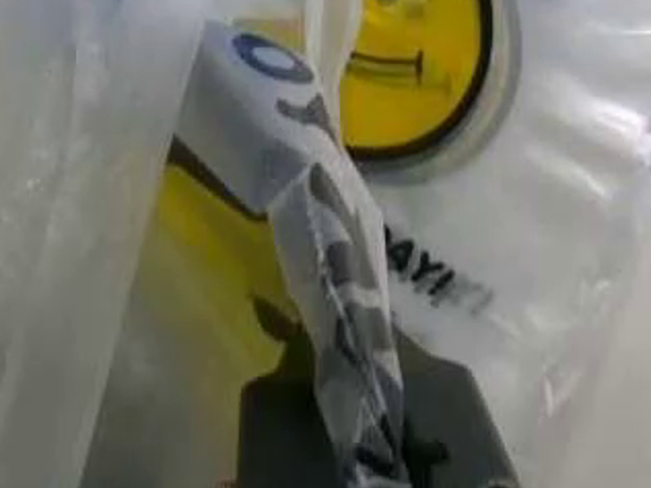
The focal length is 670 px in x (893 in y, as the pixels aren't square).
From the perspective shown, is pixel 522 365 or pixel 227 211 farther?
pixel 522 365

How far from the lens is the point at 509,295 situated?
1.185ft

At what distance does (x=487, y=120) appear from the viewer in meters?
0.355

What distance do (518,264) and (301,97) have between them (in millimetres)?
263

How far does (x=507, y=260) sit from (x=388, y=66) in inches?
3.89

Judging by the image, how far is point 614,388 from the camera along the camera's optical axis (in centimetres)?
37.4

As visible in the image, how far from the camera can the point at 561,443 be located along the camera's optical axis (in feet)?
1.211

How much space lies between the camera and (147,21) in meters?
0.112

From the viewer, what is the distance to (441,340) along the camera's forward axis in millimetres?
376

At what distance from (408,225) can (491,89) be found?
0.220ft

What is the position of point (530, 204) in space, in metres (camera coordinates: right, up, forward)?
(0.104, 0.014, 0.353)

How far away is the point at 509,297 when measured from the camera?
361 mm

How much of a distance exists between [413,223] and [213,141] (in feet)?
0.869

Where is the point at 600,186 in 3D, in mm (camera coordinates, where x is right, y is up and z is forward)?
(133, 20, 340)

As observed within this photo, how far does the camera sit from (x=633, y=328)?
0.367m

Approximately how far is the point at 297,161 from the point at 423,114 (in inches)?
10.26

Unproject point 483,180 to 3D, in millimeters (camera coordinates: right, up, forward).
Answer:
(81, 24, 360)

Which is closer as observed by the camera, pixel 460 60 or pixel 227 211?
pixel 227 211

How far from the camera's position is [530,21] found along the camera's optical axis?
1.123 feet

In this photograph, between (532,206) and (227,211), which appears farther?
(532,206)

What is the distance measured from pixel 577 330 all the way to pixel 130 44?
293 millimetres
